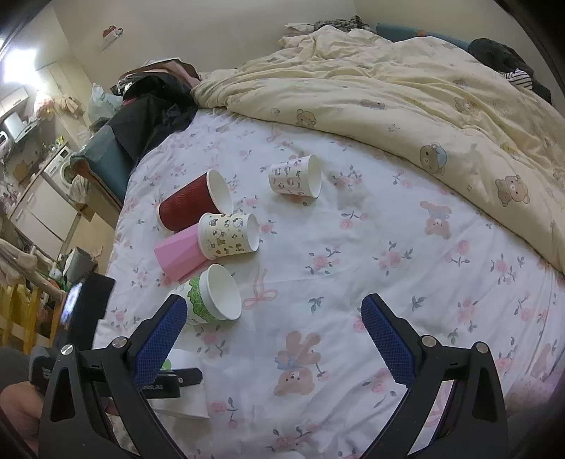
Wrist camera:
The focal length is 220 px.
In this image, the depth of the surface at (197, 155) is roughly 53.3 cm.
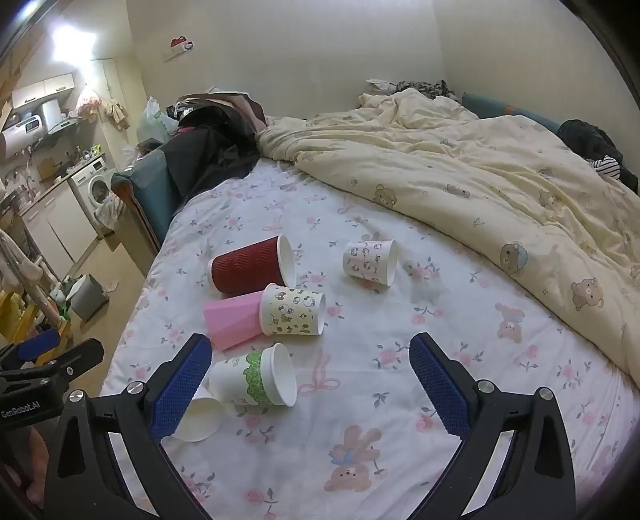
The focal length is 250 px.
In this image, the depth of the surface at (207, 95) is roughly 102.1 cm.
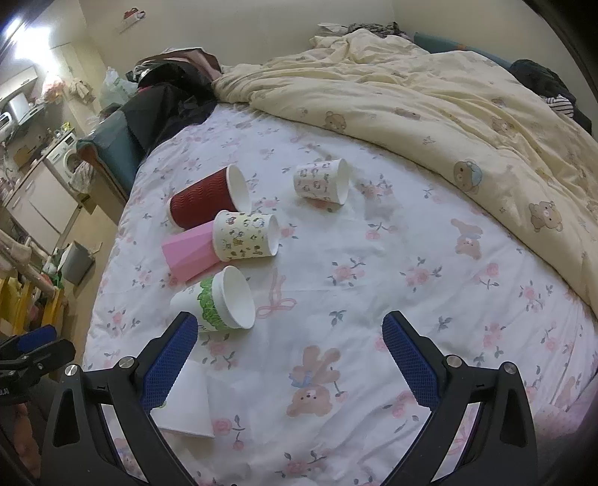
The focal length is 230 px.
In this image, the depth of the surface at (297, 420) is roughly 17.9 cm.
